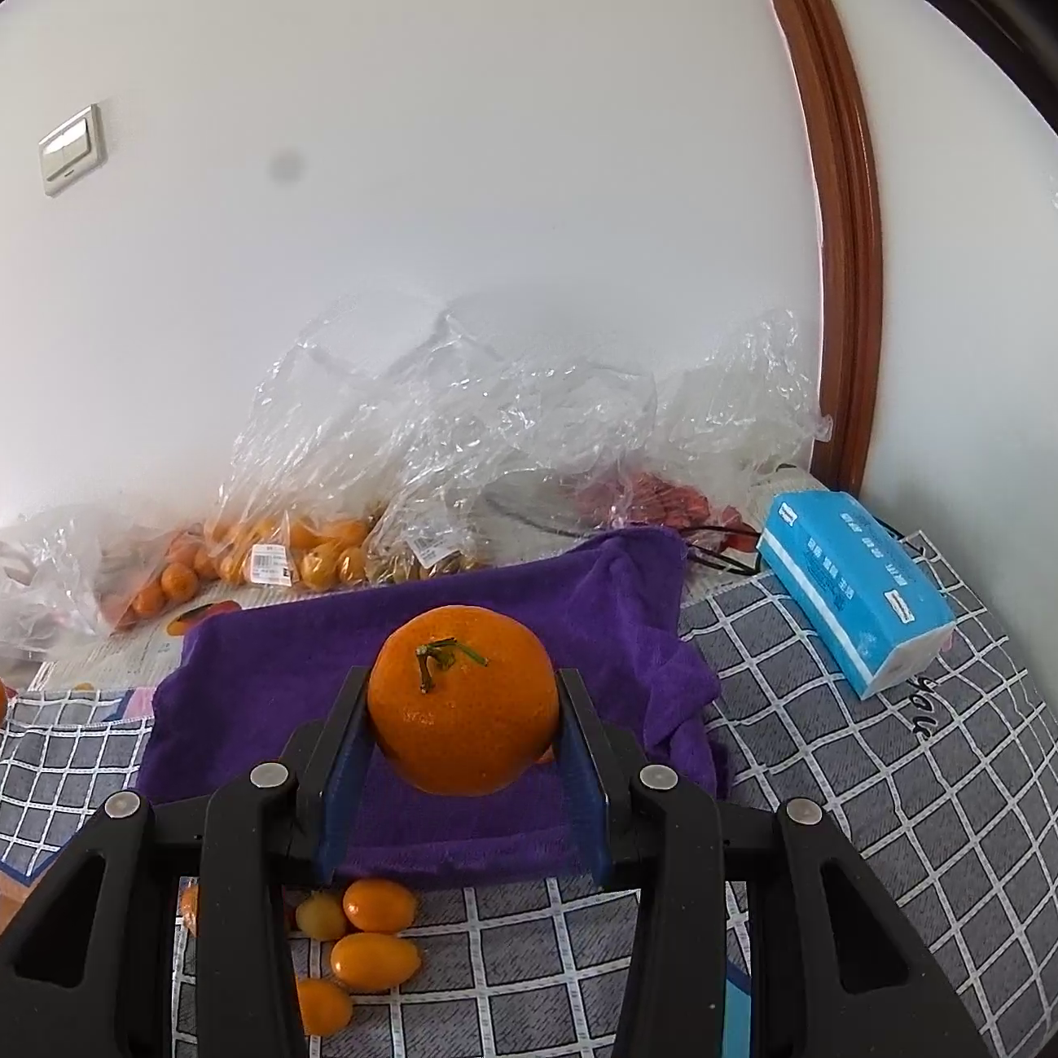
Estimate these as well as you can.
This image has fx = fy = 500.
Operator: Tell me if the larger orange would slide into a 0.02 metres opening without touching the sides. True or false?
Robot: false
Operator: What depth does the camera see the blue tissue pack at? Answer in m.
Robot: Looks like 0.226 metres.
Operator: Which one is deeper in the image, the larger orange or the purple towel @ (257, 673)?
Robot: The purple towel, by depth.
